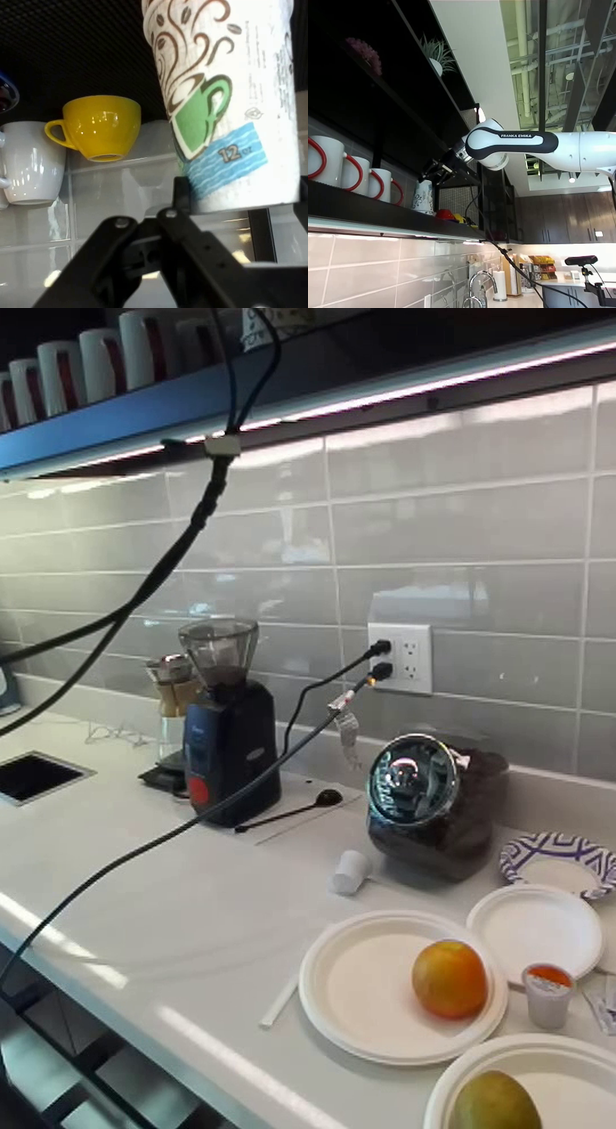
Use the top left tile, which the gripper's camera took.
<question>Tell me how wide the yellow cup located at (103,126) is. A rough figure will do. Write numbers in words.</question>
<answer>nine centimetres</answer>
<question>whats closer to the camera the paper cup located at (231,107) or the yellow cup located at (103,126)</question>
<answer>the paper cup</answer>
